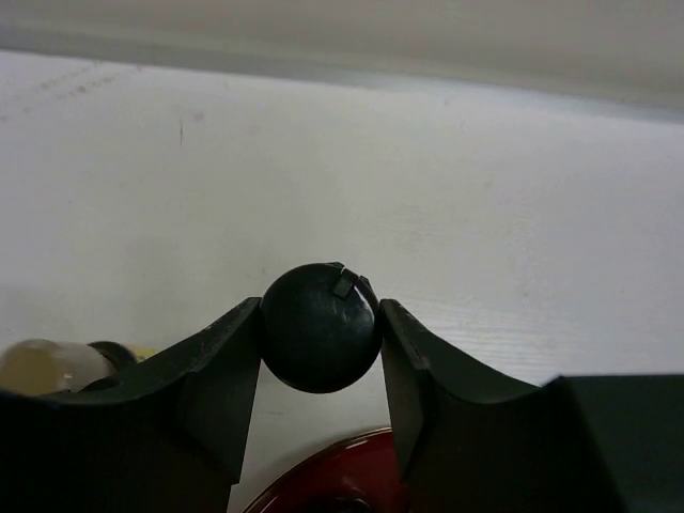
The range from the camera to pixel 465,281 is 31.8 cm.
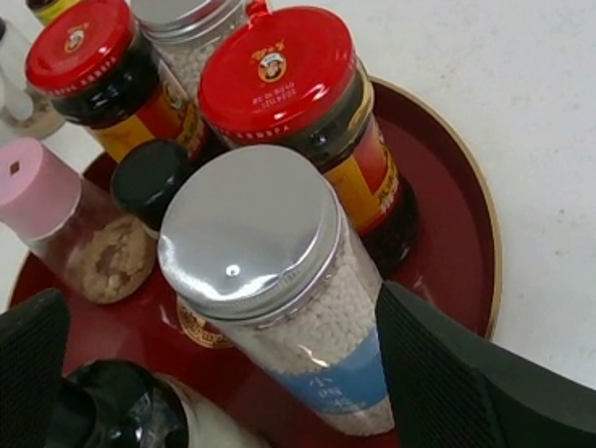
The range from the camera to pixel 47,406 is 12.8 cm.
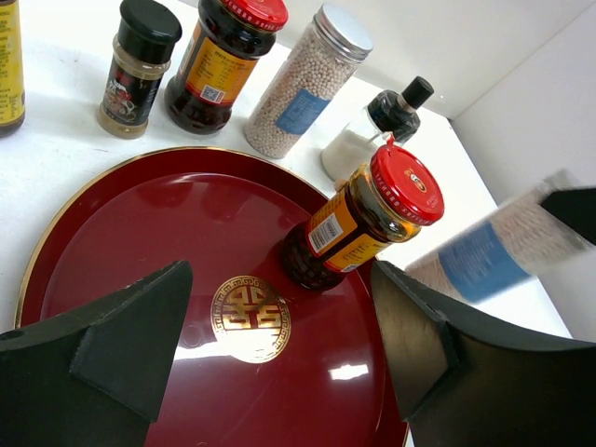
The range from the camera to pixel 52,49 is 31.5 cm.
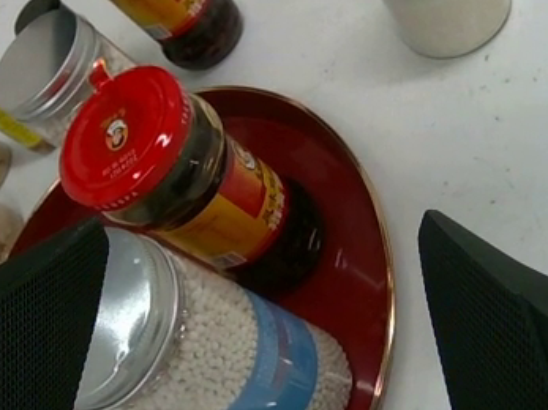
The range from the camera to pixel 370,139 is 35.9 cm.
